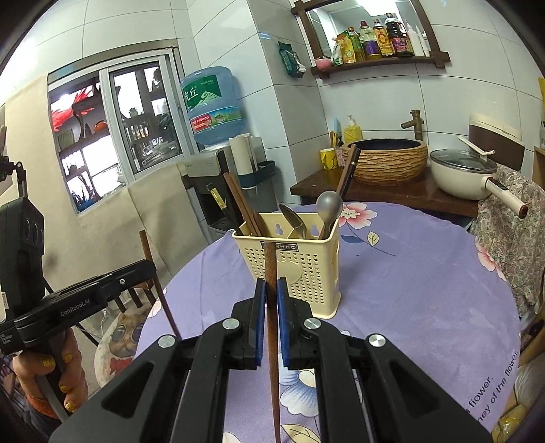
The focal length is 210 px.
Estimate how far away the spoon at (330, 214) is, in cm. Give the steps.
Real size ≈ 2.9 cm
Edge pixels: (318, 215), (340, 214)
Size in pixels = sqrt((340 - 318)^2 + (215 - 214)^2) = 22 px
Depth = focal length * real size / size in pixels = 210 * 2.9 / 22 = 27.7 cm
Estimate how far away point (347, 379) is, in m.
0.044
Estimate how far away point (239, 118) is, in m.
0.906
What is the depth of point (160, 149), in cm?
100.9
